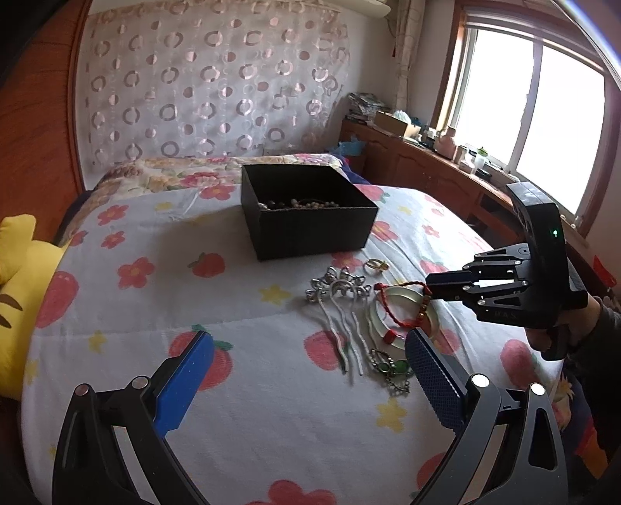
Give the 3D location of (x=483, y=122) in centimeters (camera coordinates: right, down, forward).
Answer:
(137.3, -112.5, 126.0)

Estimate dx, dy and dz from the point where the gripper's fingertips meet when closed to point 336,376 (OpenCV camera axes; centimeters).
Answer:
(1.9, 4.5, 2.5)

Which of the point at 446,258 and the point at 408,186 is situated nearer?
the point at 446,258

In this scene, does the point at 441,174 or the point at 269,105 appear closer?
the point at 441,174

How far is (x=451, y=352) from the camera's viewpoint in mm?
182

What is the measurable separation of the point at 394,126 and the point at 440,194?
68.8 centimetres

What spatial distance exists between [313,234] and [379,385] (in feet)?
0.49

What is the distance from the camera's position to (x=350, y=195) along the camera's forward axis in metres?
0.28

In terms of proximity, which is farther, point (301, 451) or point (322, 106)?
point (322, 106)

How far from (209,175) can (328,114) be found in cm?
145.9

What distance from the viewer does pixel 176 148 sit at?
62.09 inches

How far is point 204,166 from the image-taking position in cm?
110.3

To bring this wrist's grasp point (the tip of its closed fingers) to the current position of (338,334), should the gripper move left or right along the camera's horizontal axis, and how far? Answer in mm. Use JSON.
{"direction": "right", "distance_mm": 23}

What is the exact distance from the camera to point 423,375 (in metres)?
0.08

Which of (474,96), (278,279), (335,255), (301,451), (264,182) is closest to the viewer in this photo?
(301,451)

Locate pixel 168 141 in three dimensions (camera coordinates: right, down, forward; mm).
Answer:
(-1153, -1000, 1503)

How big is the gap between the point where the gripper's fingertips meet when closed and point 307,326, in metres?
0.06

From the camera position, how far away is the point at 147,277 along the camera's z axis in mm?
189

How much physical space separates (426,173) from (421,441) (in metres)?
1.62

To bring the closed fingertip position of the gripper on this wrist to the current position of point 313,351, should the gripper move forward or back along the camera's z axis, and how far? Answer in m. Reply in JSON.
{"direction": "forward", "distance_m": 0.039}

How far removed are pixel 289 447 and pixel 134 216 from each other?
1.060 feet

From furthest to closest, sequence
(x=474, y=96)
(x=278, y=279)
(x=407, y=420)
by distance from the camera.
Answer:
(x=474, y=96) > (x=278, y=279) > (x=407, y=420)

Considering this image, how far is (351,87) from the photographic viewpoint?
70.77 inches

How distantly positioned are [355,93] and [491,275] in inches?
92.84

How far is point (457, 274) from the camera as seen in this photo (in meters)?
0.22

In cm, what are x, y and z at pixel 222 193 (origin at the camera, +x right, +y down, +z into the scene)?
(-13.0, -10.6, 32.9)

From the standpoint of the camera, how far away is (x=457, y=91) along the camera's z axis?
1.32 metres
